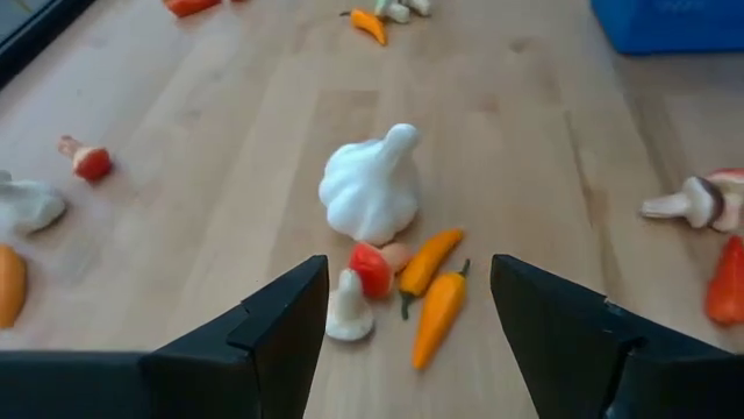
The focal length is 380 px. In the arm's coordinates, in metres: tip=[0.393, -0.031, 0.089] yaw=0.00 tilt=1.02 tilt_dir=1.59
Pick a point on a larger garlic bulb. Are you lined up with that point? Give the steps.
Larger garlic bulb: at (367, 191)
Spot straight below the gripper: (404, 371)
Offset right in the image ≈ -0.015 m
Offset up in the image ≈ 0.078 m
Image right, in the arm's axes = (cos(yaw), sin(yaw)) = (cos(0.00), sin(0.00)) = (1.000, 0.000)
Image up, in the arm's axes = (-sin(yaw), cos(yaw)) = (0.000, 1.000)
Move = offset right · image right + offset up · image up = -0.015 · (1.000, 0.000) + 0.078 · (0.000, 1.000) = (-0.015, 0.078) m
New position = tip + move = (0.393, -0.031) + (-0.015, 0.078) = (0.378, 0.047) m
Distance to move = √((-0.015)² + 0.078²) = 0.079 m
Lined up (within 0.02 m)? 0.079 ≥ 0.02, so no
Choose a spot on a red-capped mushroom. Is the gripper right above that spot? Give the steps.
Red-capped mushroom: at (91, 158)
Spot straight below the gripper: (404, 371)
Offset right in the image ≈ -0.210 m
Offset up in the image ≈ 0.138 m
Image right, in the arm's axes = (cos(yaw), sin(yaw)) = (cos(0.00), sin(0.00)) = (1.000, 0.000)
Image up, in the arm's axes = (-sin(yaw), cos(yaw)) = (0.000, 1.000)
Move = offset right · image right + offset up · image up = -0.210 · (1.000, 0.000) + 0.138 · (0.000, 1.000) = (-0.210, 0.138) m
New position = tip + move = (0.393, -0.031) + (-0.210, 0.138) = (0.183, 0.107) m
Distance to move = √((-0.210)² + 0.138²) = 0.251 m
Lined up (within 0.02 m)? 0.251 ≥ 0.02, so no
